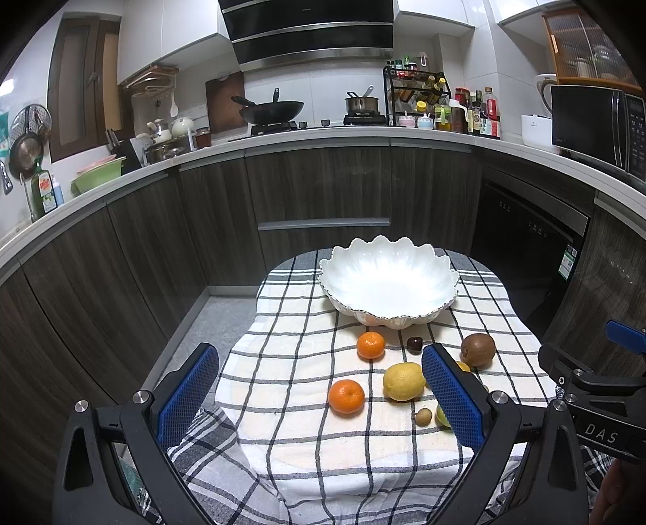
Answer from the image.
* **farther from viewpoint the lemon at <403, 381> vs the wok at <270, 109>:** wok
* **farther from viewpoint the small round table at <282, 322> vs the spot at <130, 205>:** spot at <130, 205>
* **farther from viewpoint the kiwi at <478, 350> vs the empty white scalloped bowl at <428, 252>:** empty white scalloped bowl
